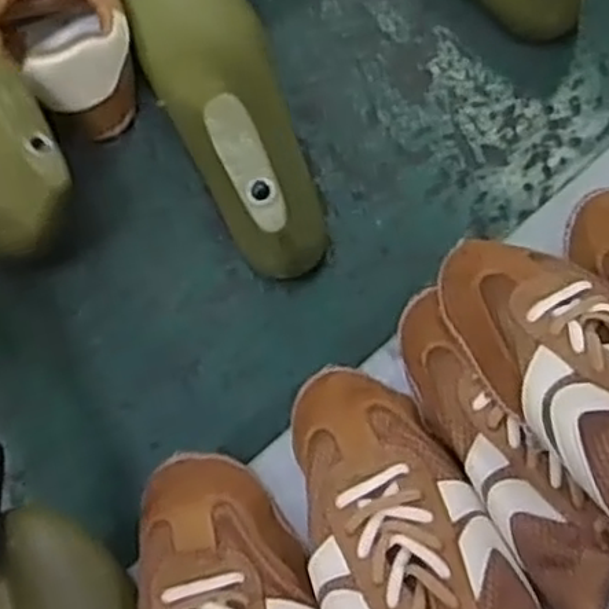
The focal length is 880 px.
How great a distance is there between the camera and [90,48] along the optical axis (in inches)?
21.70

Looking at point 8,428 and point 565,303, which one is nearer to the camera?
point 565,303

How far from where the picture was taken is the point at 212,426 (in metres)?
0.555

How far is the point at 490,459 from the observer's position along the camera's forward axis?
437mm

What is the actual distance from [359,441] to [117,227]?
0.789 ft

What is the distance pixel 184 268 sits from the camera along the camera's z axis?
590 mm

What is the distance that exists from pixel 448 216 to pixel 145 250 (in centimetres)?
20.3

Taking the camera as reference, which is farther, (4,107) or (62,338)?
(62,338)

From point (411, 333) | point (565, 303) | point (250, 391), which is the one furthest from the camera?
point (250, 391)

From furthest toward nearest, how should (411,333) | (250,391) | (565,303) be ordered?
(250,391) > (411,333) > (565,303)

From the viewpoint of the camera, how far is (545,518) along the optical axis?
1.395ft

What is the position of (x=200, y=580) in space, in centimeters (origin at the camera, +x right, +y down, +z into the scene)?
(-5.1, 13.8, 44.9)

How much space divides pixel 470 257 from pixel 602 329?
85 millimetres

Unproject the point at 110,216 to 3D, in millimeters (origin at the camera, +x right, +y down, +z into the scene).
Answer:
(-129, -59, 601)

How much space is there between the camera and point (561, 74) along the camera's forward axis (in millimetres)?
585

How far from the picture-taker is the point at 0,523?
0.460m

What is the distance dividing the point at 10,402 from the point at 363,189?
0.869 feet

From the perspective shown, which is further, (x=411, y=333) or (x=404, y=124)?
(x=404, y=124)

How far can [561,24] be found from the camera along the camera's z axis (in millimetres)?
550

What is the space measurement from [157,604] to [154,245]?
9.62 inches

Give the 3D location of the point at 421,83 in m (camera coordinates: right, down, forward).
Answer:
(0.081, -0.153, 0.602)

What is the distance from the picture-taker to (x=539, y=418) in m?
0.403

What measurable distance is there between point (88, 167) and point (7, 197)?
0.290 feet
